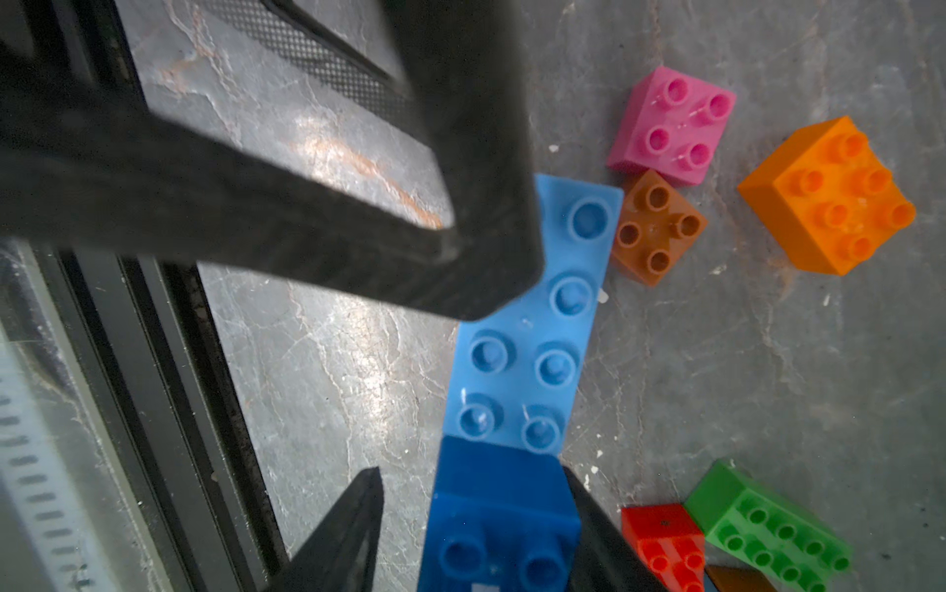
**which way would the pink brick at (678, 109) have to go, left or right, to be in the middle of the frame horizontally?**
left

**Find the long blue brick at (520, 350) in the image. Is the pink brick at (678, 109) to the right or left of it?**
right

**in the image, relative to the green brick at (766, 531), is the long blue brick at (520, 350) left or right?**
left

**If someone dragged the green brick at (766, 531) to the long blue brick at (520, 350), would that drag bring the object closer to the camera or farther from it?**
closer

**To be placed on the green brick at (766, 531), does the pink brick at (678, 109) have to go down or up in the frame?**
down

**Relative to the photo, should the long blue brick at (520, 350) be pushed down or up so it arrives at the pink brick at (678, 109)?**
up

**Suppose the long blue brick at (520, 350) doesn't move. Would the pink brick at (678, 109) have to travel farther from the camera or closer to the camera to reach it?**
closer

